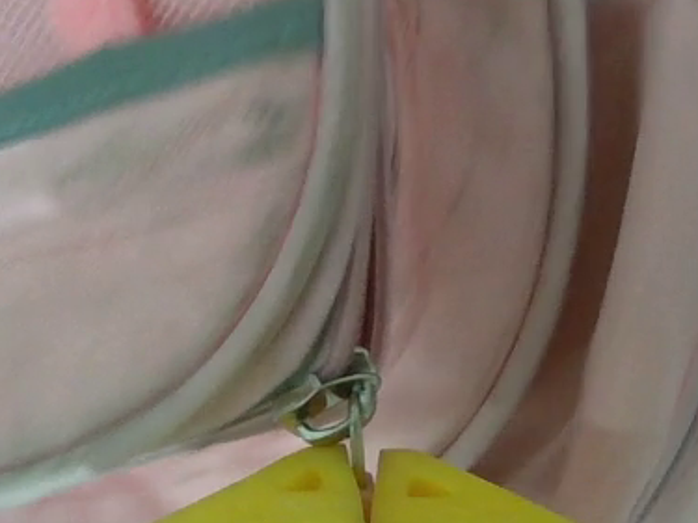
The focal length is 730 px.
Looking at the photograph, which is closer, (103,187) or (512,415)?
(103,187)

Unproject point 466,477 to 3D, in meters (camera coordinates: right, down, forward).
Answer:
(0.013, 0.024, 0.083)

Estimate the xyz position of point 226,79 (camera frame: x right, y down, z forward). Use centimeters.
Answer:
(-2.2, -3.3, 13.0)

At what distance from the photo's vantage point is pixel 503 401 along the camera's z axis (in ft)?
0.549

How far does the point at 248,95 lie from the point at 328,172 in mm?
21

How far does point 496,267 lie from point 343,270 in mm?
53

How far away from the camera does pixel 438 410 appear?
16.7 centimetres

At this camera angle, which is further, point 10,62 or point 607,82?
point 607,82

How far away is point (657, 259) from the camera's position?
0.528 ft

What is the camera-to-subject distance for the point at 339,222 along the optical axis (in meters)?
0.124

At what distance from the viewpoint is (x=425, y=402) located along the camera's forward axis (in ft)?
0.549

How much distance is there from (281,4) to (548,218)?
77 millimetres

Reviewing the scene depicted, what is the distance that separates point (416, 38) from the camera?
0.159m

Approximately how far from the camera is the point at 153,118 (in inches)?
5.25

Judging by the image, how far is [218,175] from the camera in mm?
129

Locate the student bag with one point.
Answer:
[53, 125]

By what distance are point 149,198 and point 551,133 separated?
89mm
